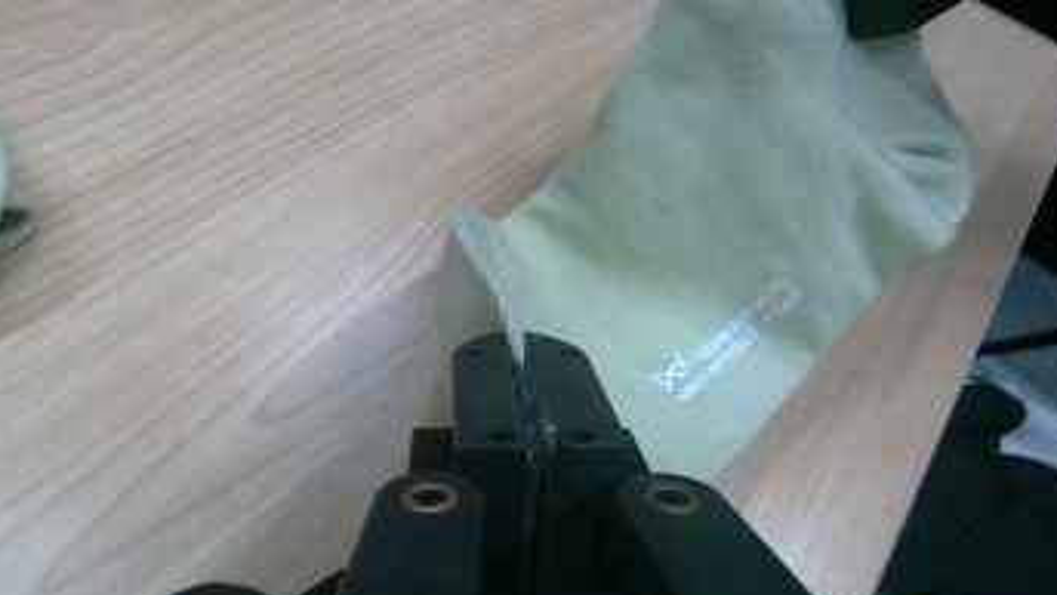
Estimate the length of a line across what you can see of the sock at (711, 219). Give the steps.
True size ~ 7.4 cm
Edges: (598, 111), (836, 339)
Size in the image = sqrt((836 - 598)**2 + (339 - 111)**2) = 330 px
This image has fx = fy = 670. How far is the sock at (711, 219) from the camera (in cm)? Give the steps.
Depth = focal length * true size / size in the image = 670 * 7.4 / 330 = 15.0 cm
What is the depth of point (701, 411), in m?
0.138
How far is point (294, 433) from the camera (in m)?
0.143
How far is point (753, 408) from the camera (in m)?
0.140
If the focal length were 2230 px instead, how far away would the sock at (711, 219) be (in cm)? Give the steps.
Depth = focal length * true size / size in the image = 2230 * 7.4 / 330 = 50.0 cm
